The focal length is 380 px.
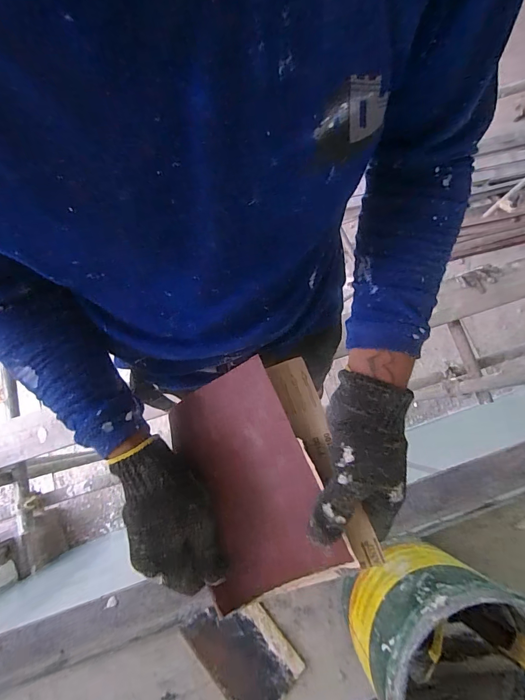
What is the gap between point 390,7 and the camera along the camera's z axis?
6.42 inches

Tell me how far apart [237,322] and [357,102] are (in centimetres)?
19.2

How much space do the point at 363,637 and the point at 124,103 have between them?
0.501 metres

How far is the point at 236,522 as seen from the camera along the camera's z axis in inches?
14.58

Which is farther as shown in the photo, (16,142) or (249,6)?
(16,142)

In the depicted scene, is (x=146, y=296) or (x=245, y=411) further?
(x=245, y=411)

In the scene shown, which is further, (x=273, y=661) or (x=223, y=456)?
(x=273, y=661)

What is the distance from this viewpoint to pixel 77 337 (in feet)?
1.206

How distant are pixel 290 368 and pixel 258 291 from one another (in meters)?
0.106

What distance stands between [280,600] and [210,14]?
58.5 cm

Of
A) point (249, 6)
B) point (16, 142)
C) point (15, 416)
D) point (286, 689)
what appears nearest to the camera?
point (249, 6)

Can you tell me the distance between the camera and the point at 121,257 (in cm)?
26.4

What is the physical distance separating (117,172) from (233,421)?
0.255 meters

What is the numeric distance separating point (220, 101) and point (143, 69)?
36 millimetres

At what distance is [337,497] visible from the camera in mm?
303

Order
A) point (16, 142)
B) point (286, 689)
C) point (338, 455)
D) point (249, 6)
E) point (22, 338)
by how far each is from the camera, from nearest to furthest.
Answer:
point (249, 6) → point (16, 142) → point (338, 455) → point (22, 338) → point (286, 689)

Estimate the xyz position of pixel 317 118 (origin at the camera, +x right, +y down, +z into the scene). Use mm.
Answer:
(29, -125, 199)

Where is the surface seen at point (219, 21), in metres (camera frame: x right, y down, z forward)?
(-0.018, -0.136, 0.150)

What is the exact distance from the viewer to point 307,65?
0.174 metres

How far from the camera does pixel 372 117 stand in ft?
0.694

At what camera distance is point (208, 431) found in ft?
1.290

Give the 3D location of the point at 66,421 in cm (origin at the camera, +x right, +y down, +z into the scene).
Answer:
(-18.5, 6.8, 35.8)

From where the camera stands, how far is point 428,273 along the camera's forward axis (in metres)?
0.324
